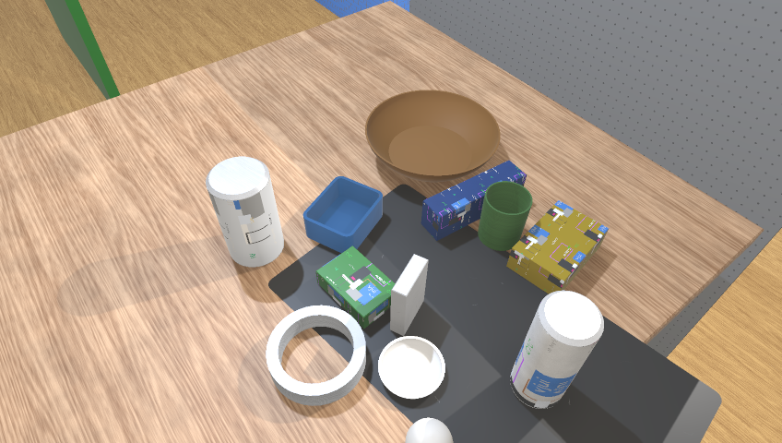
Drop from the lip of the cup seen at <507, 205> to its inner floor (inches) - 2.3 inches
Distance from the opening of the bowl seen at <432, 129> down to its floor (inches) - 1.6 inches
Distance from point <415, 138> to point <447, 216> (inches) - 7.4 inches
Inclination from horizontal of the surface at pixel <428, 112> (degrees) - 47°
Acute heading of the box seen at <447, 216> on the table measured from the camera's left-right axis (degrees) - 33°
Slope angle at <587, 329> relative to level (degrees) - 0°
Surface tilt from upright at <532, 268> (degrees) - 0°
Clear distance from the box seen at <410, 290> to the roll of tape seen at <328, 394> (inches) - 1.3 inches
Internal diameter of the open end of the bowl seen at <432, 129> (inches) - 7.2 inches
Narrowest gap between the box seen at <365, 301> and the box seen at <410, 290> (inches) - 0.3 inches
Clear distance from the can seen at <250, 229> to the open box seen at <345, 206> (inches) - 1.1 inches
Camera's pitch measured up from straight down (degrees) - 41°
